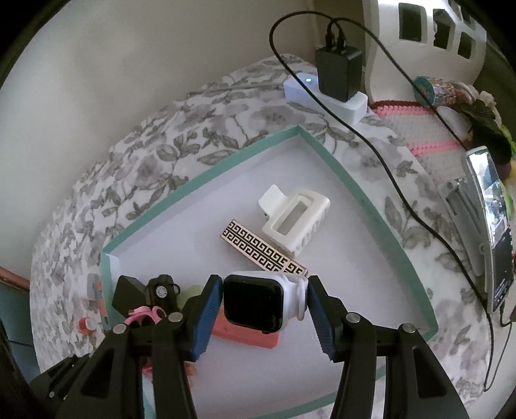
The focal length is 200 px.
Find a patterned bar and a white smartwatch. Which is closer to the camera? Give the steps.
Patterned bar: pixel (261, 248), depth ≈ 15.8 cm
White smartwatch: pixel (258, 301), depth ≈ 9.7 cm
Compare the depths: 9.7 < 15.8
Closer to the camera: white smartwatch
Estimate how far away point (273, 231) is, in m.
0.149
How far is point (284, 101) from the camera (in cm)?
24.4
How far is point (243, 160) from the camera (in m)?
0.195
